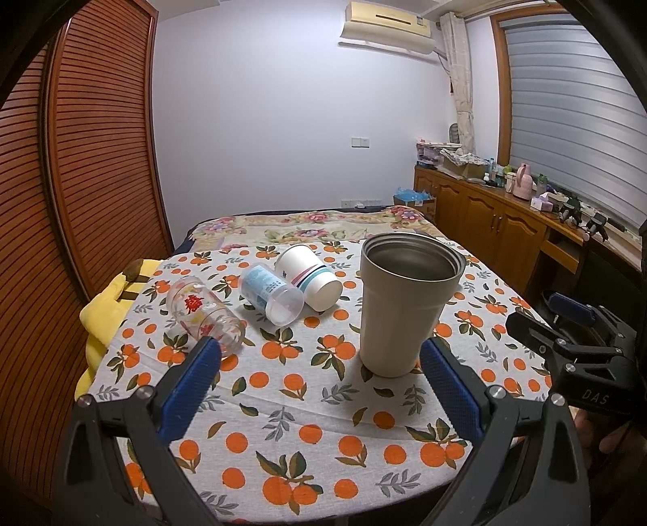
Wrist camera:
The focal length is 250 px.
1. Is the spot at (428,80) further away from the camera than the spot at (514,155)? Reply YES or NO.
YES
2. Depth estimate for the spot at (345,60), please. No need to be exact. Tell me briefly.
Its depth is about 1.6 m.
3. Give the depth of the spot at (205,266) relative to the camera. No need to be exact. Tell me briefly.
Roughly 0.4 m from the viewpoint.
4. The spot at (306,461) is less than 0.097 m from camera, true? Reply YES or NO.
NO
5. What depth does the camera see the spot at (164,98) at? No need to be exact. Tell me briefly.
The spot at (164,98) sits about 1.5 m away.
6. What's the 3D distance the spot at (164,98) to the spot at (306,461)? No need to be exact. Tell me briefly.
Around 2.5 m.
